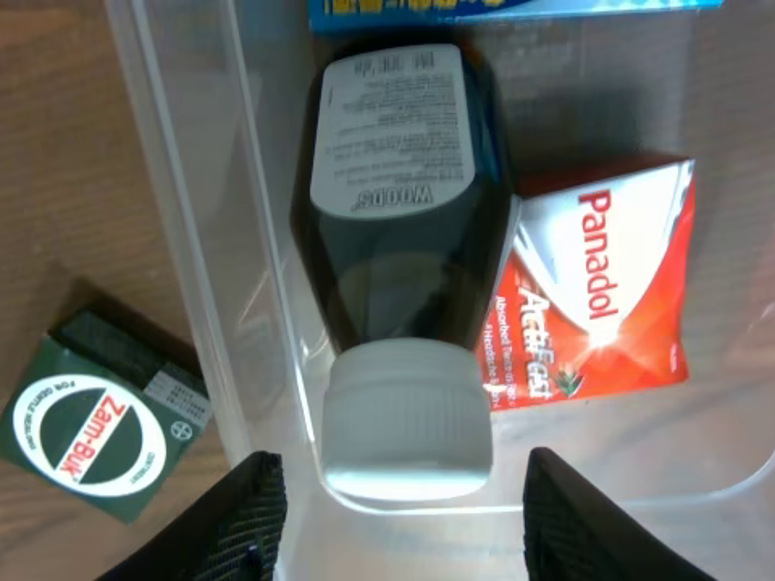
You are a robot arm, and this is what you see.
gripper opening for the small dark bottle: 40 mm
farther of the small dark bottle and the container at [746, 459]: The container
